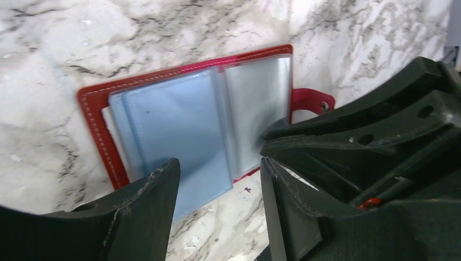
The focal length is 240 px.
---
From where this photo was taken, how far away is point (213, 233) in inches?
8 in.

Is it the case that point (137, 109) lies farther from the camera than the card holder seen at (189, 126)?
No.

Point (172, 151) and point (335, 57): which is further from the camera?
Point (335, 57).

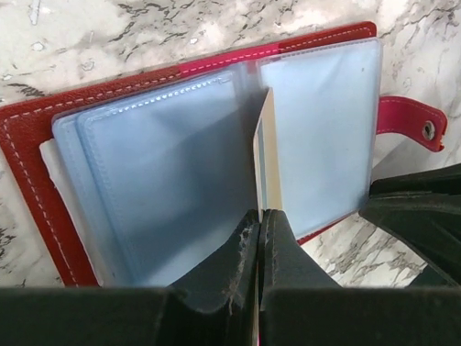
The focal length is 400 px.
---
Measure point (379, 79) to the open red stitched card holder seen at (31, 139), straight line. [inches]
6 in.

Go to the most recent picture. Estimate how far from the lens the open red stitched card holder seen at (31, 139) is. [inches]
5 in.

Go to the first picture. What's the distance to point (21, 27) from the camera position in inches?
4 in.

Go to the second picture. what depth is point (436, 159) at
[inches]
10 in.

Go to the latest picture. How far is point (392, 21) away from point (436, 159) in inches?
4 in.

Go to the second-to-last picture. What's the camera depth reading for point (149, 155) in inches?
6 in.

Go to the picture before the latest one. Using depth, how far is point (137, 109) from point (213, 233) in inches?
5 in.

